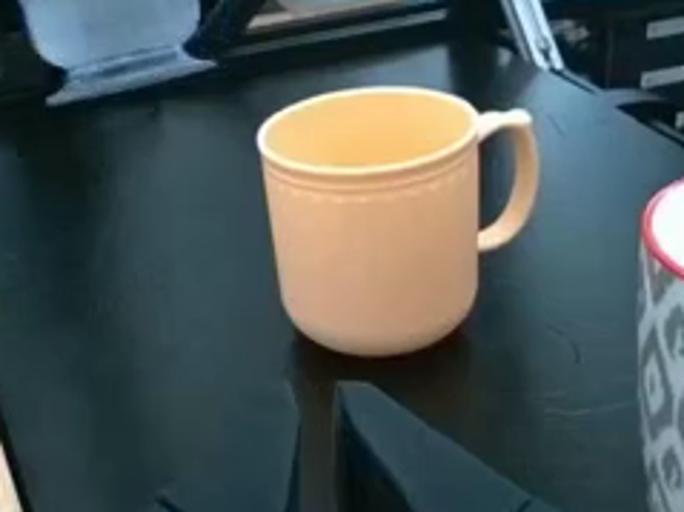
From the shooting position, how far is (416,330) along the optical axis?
37.6cm

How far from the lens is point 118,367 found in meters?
0.399

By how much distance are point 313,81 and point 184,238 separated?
0.259 meters

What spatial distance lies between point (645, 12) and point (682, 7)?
0.035 meters

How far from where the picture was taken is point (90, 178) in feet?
1.929

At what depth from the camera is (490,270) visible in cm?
45.0

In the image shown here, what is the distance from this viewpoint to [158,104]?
0.702 m

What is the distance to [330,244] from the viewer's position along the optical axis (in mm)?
353

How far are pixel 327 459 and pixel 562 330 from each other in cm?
12.4

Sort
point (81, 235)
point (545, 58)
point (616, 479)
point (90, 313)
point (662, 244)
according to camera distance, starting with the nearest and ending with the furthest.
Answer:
point (662, 244)
point (616, 479)
point (90, 313)
point (81, 235)
point (545, 58)

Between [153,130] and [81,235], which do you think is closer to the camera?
[81,235]

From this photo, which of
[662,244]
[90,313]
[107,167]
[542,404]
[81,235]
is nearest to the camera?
[662,244]

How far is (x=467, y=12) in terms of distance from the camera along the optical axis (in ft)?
2.572

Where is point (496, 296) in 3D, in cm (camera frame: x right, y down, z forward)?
(6.8, 1.8, 43.2)

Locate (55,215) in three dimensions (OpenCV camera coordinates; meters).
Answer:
(-0.173, -0.024, 0.543)

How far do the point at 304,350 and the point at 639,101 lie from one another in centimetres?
33.4

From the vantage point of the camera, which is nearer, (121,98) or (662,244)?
(662,244)

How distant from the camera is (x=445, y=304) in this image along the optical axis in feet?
1.237

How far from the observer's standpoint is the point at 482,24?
78.2cm

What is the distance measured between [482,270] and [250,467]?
0.377 meters

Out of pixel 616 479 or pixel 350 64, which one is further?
pixel 350 64

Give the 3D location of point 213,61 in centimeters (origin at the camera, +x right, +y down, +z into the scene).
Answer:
(-10.7, -15.9, 75.6)

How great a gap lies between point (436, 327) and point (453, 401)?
31mm
